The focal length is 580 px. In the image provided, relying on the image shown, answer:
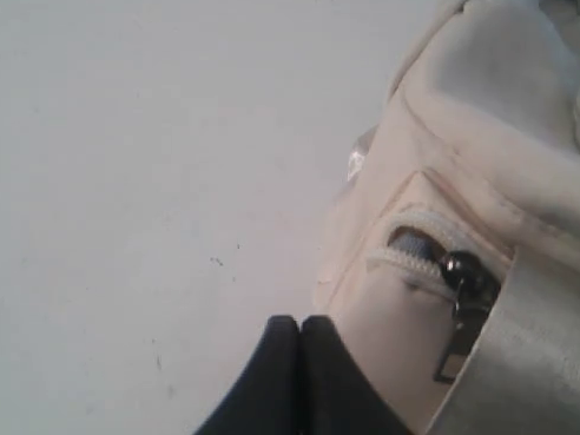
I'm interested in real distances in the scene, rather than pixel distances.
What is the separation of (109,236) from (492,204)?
0.25 m

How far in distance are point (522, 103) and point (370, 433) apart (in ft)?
0.42

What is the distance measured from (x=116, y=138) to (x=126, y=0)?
25.9 cm

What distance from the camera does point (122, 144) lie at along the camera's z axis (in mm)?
414

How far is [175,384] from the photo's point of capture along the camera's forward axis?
0.882 feet

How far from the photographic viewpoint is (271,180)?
15.12 inches

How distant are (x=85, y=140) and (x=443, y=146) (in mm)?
320

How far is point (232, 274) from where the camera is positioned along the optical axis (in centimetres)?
32.1

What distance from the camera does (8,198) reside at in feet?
1.20

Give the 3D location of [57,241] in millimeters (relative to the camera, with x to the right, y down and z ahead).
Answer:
(-135, 14, 338)

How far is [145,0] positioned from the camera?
0.61 meters

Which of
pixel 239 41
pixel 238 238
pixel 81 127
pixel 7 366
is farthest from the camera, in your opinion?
pixel 239 41

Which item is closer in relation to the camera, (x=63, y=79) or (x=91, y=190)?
(x=91, y=190)

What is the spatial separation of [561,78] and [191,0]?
19.91 inches

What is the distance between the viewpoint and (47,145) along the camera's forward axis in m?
0.41

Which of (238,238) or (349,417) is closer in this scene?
(349,417)

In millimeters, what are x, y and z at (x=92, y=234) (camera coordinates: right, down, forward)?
(-116, 10, 343)

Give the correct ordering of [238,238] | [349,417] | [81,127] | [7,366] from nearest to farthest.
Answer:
[349,417]
[7,366]
[238,238]
[81,127]

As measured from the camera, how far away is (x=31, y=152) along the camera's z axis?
0.40 metres

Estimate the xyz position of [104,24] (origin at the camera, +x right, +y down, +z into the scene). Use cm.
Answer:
(-18.1, -18.8, 56.5)

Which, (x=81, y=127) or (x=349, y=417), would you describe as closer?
(x=349, y=417)

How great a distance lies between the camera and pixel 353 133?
0.43 meters

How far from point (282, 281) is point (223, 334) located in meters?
0.05
